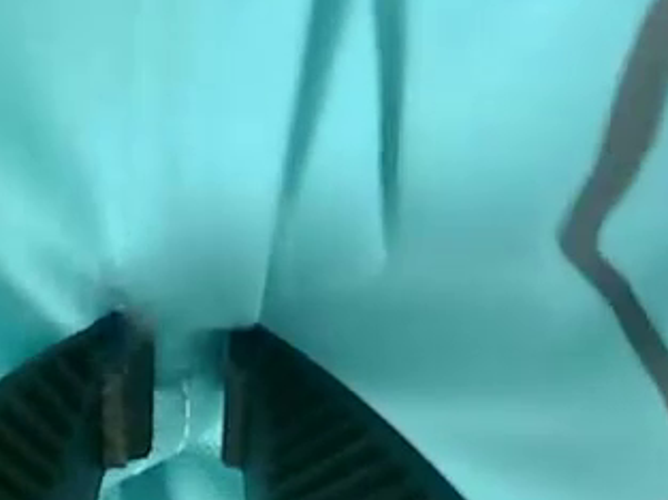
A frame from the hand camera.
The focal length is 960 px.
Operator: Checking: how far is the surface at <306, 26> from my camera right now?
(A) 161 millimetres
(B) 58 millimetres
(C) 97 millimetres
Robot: C
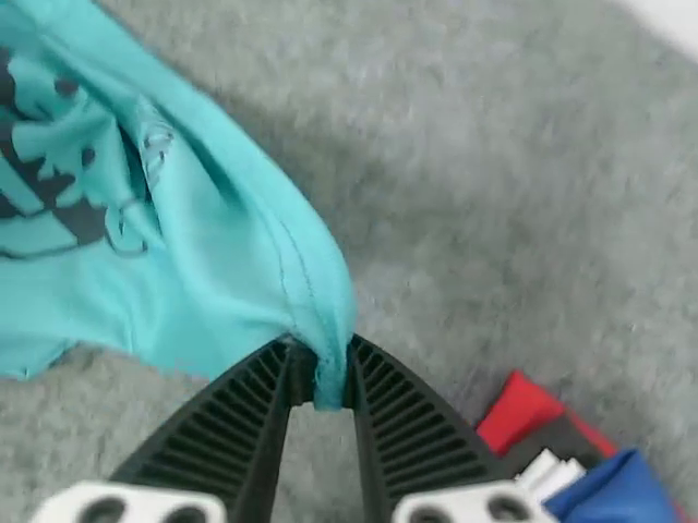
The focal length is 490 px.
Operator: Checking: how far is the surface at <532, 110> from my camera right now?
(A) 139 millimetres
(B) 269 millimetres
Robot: B
